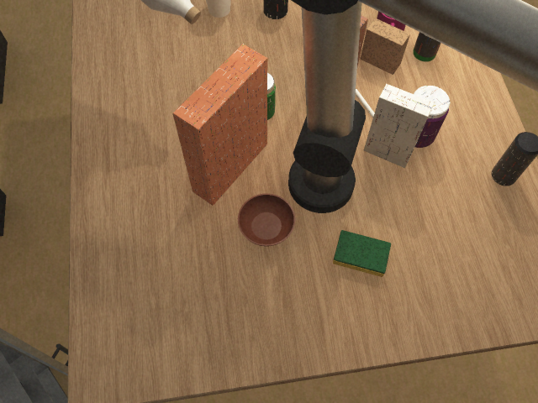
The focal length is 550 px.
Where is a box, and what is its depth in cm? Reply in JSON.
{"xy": [384, 46], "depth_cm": 125.3}
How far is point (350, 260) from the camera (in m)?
1.07
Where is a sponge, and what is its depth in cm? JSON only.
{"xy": [361, 253], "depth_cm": 107.8}
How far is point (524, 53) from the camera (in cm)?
63.5
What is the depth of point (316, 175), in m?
1.07
